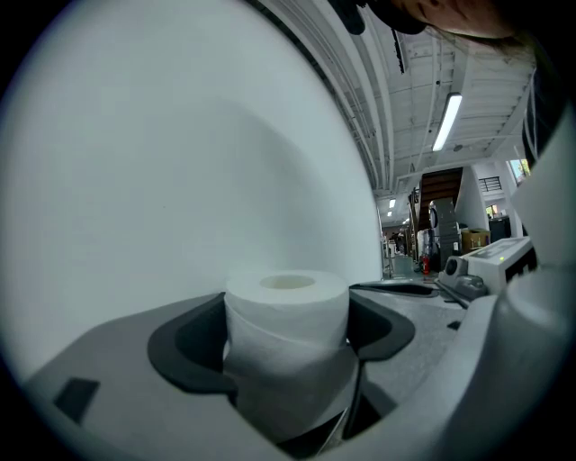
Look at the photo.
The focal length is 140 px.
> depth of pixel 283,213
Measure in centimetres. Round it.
Pixel 283,213 lies at roughly 18 cm from the camera.
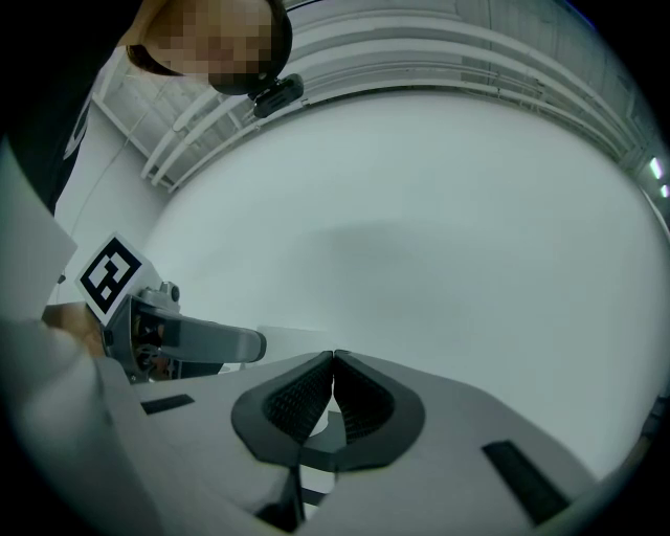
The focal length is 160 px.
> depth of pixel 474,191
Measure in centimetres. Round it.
Pixel 474,191 lies at roughly 23 cm from the camera.
